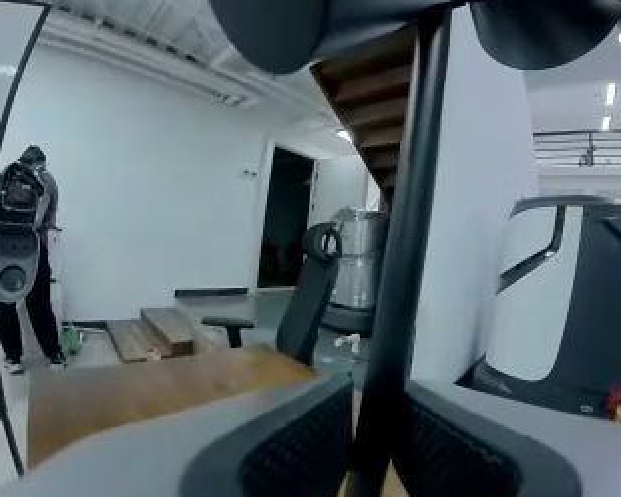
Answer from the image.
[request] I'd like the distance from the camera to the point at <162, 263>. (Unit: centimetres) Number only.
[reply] 315.1
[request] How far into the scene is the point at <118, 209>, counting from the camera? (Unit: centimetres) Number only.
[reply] 281.9
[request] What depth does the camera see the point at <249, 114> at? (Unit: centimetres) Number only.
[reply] 366.6
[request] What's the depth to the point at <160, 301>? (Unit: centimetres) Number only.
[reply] 316.2
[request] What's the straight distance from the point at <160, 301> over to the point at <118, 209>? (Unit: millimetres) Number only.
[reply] 1030
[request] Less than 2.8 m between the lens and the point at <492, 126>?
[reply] Yes
